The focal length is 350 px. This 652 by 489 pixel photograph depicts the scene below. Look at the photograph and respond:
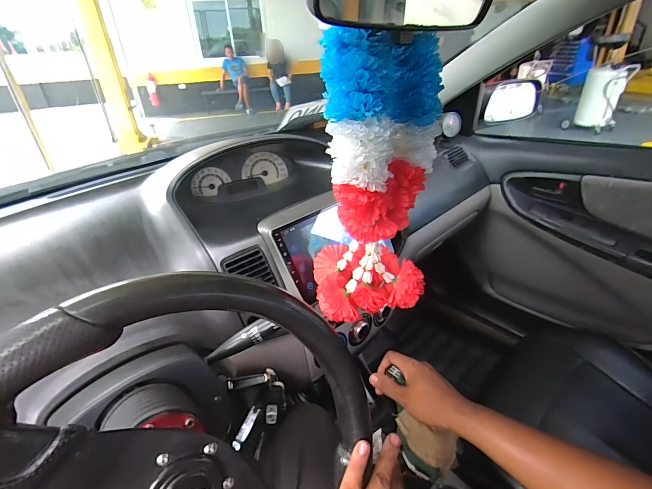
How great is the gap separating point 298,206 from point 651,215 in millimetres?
791

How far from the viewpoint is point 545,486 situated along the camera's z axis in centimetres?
39.0

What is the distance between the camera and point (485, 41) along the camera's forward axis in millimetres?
780

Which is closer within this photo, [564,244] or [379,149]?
[379,149]

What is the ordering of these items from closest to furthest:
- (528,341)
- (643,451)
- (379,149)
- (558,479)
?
(379,149) → (558,479) → (643,451) → (528,341)

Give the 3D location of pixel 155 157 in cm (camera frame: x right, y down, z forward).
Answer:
(-40.1, -20.5, 81.8)

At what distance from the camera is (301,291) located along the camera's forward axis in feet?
1.745

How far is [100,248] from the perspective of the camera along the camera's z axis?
0.518 m

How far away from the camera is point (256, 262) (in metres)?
0.539

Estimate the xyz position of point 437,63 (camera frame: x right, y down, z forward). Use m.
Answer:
(0.115, -0.187, 0.361)

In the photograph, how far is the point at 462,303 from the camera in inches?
45.99

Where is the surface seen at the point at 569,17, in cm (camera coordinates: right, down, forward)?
(45.3, -42.3, 65.0)

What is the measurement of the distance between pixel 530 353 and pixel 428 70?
2.888 feet

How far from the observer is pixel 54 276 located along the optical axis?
47.4 cm

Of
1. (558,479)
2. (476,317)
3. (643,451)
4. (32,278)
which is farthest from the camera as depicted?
(476,317)

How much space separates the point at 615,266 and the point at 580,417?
0.369 m

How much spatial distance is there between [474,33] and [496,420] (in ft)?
2.582

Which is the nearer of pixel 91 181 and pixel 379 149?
pixel 379 149

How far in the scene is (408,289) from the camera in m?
0.454

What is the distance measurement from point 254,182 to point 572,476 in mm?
695

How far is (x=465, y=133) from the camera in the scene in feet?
3.264

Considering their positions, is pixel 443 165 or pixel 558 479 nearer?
pixel 558 479

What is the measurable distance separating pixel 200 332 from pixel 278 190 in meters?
0.363
